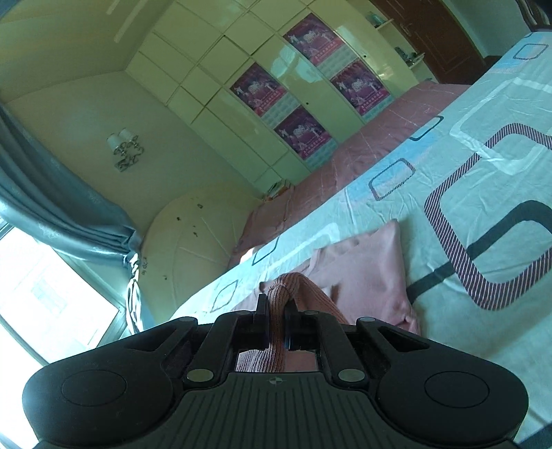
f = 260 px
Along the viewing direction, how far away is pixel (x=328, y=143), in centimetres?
236.6 centimetres.
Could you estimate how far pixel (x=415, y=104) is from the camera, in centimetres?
123.1 centimetres.
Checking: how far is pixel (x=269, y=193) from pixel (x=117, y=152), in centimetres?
154.2 centimetres.
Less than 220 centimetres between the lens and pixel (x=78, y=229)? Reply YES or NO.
YES.
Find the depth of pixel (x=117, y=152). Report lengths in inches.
60.9 inches.
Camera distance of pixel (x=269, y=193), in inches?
103.2 inches.
